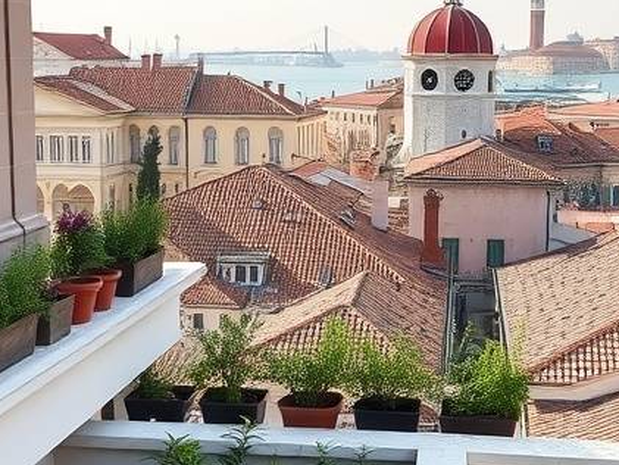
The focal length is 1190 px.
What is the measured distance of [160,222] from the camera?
804cm

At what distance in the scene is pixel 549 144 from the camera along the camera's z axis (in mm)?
64904

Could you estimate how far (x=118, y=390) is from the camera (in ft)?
23.8

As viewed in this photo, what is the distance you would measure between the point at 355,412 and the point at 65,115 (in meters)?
56.1

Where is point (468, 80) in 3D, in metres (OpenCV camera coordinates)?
(7.43, -7.11, 55.57)

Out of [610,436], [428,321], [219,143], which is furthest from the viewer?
[219,143]

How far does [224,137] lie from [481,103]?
1653cm

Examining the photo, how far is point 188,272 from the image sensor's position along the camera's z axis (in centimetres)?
871

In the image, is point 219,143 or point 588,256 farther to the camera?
point 219,143

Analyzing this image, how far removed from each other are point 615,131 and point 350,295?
54431mm

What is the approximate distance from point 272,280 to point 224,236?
7.80 ft

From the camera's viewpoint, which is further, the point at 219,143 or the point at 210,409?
the point at 219,143

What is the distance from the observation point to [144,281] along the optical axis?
7843 millimetres

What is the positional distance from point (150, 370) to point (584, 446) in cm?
300

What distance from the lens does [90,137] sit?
61812 mm

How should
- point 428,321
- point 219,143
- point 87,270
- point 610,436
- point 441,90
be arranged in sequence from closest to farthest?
point 87,270 → point 610,436 → point 428,321 → point 441,90 → point 219,143

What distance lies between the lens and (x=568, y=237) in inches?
1703

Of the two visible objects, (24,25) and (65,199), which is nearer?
(24,25)

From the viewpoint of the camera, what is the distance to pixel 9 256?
22.0 ft

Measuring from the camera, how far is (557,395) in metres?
19.1

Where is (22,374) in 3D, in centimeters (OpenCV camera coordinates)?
(-132, 66, 559)

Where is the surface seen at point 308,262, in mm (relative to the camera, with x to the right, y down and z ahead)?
(-29, 817, 32348)

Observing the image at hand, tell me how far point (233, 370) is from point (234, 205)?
90.6 feet
